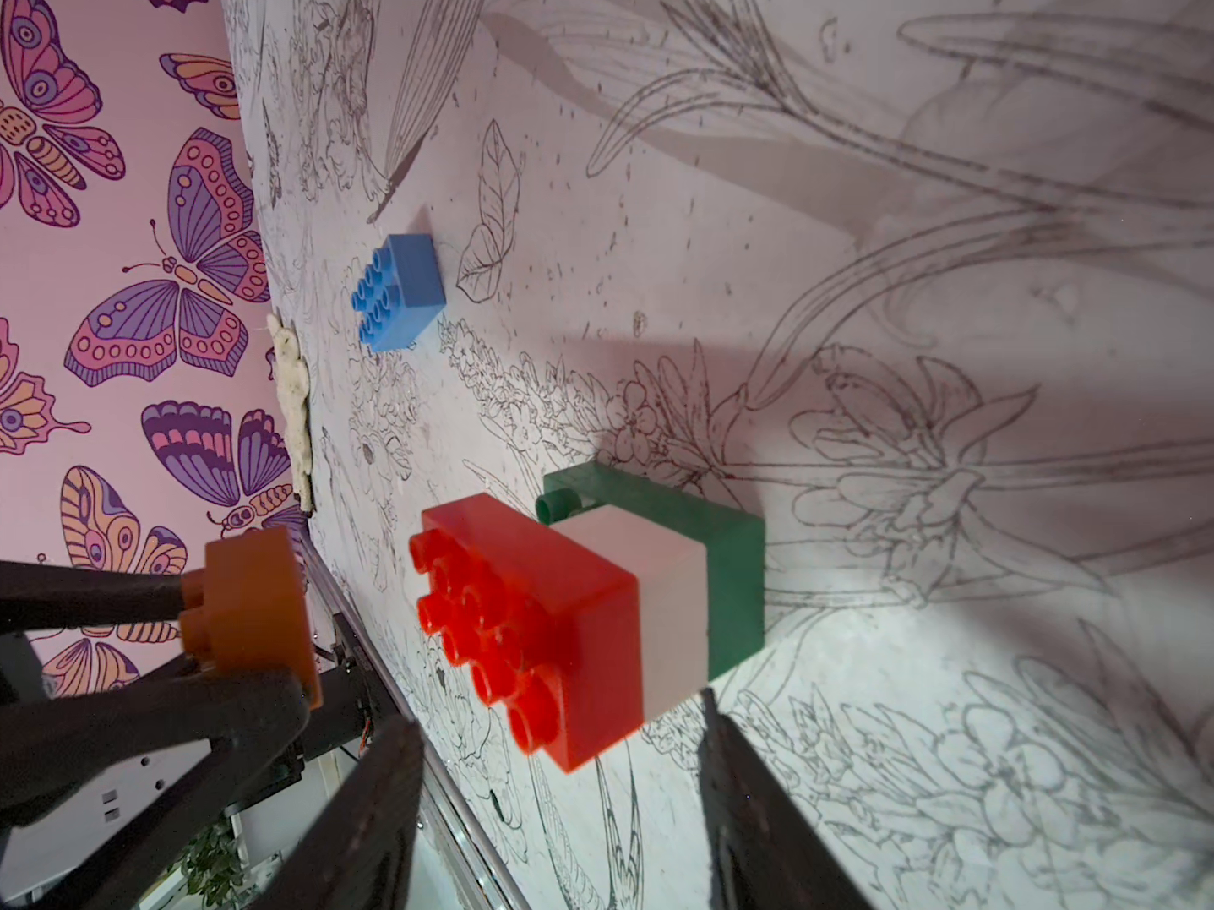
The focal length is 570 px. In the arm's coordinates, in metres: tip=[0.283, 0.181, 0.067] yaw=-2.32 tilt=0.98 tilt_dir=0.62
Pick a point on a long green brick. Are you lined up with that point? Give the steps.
Long green brick: at (692, 525)
Going straight down, the gripper lands at: (787, 619)
Offset right in the image ≈ -0.018 m
Offset up in the image ≈ 0.018 m
Image right, in the arm's axes = (cos(yaw), sin(yaw)) = (cos(-2.32), sin(-2.32)) = (-0.681, -0.732)
Image up, in the arm's axes = (-sin(yaw), cos(yaw)) = (0.732, -0.681)
Move = offset right × image right + offset up × image up = -0.018 × (-0.681, -0.732) + 0.018 × (0.732, -0.681) = (0.025, 0.001) m
New position = tip + move = (0.283, 0.181) + (0.025, 0.001) = (0.308, 0.182) m
Length of the move = √(0.025² + 0.001²) = 0.025 m
Lined up (within 0.02 m)? 0.025 ≥ 0.02, so no
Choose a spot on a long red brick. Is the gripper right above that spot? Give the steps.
Long red brick: at (550, 633)
Going straight down, the gripper lands at: (787, 619)
Offset right in the image ≈ -0.009 m
Offset up in the image ≈ 0.013 m (measured parallel to the ground, though from here the point appears below the landing spot)
Image right, in the arm's axes = (cos(yaw), sin(yaw)) = (cos(-2.32), sin(-2.32)) = (-0.681, -0.732)
Image up, in the arm's axes = (-sin(yaw), cos(yaw)) = (0.732, -0.681)
Move = offset right × image right + offset up × image up = -0.009 × (-0.681, -0.732) + 0.013 × (0.732, -0.681) = (0.016, -0.002) m
New position = tip + move = (0.283, 0.181) + (0.016, -0.002) = (0.299, 0.179) m
Length of the move = √(0.016² + (-0.002)²) = 0.016 m
Lined up (within 0.02 m)? 0.016 < 0.02, so yes
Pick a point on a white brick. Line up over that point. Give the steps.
White brick: at (664, 599)
Going straight down, the gripper lands at: (787, 619)
Offset right in the image ≈ -0.007 m
Offset up in the image ≈ 0.012 m
Image right, in the arm's axes = (cos(yaw), sin(yaw)) = (cos(-2.32), sin(-2.32)) = (-0.681, -0.732)
Image up, in the arm's axes = (-sin(yaw), cos(yaw)) = (0.732, -0.681)
Move = offset right × image right + offset up × image up = -0.007 × (-0.681, -0.732) + 0.012 × (0.732, -0.681) = (0.014, -0.003) m
New position = tip + move = (0.283, 0.181) + (0.014, -0.003) = (0.297, 0.178) m
Length of the move = √(0.014² + (-0.003)²) = 0.014 m
Lined up to begin with (within 0.02 m)? 0.014 < 0.02, so yes
